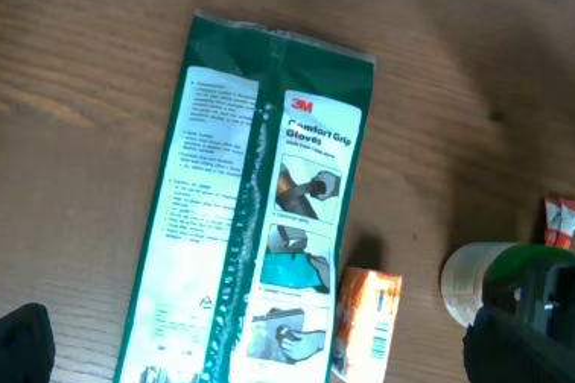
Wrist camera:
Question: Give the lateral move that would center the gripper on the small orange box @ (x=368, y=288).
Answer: 2.9 inches right

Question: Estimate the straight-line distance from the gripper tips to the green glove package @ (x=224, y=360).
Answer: approximately 9.3 inches

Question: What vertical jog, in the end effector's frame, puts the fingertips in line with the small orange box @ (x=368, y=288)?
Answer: 5.7 inches down

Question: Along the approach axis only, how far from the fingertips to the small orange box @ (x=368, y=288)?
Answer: approximately 7.2 inches

